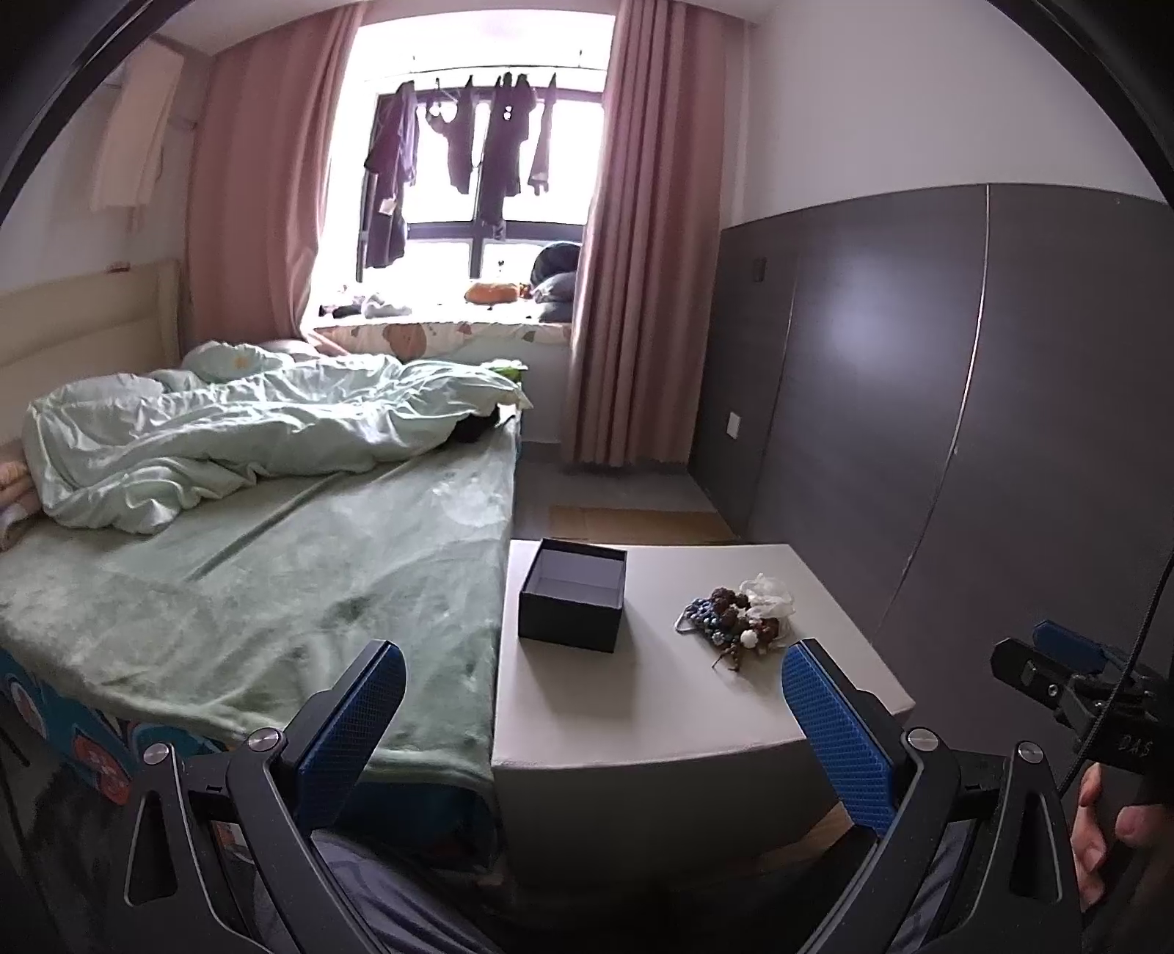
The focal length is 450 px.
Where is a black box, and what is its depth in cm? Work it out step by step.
Pixel: (572, 591)
Edges: (523, 585), (623, 602)
Apparent span = √((623 − 523)² + (602 − 585)²) = 101 px
Physical span ≈ 10.2 cm
Distance = focal length × physical span ÷ apparent span = 450 × 10.2 ÷ 101 = 45.4 cm
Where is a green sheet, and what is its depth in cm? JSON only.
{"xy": [210, 624], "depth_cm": 36.6}
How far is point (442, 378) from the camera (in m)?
0.981
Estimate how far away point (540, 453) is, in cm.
203.8
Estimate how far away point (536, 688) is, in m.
0.385
